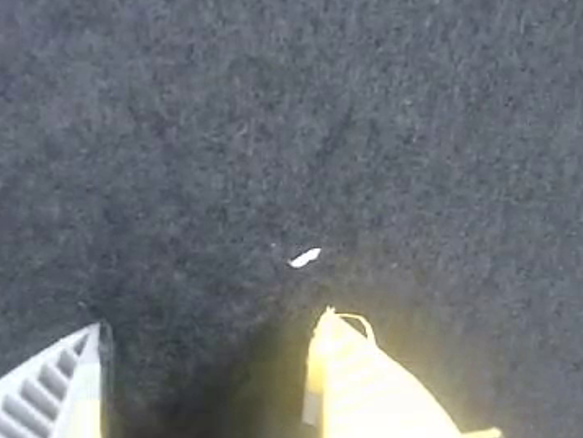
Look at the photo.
1. At what distance from the camera does point column 4, row 85 appear in centimetres? Number only.
13.7
2. How long would a straight line from point column 170, row 329 to point column 172, row 64 be in centimetres? Number only.
5.4
3. please estimate depth for point column 350, row 275
Answer in centimetres. Number only.
16.1
4. Estimate the distance between the camera and point column 151, row 216. Answer in centimetres. Number only.
14.8
5. In this picture, how far from the camera is point column 392, row 236 in centimetres? Number only.
16.2
6. Tell me the distance from the camera to point column 400, row 352. Answer in centimetres. Number only.
16.5
7. Please report the distance between the lens and point column 172, row 64. Answer in centimetres. Number only.
14.5
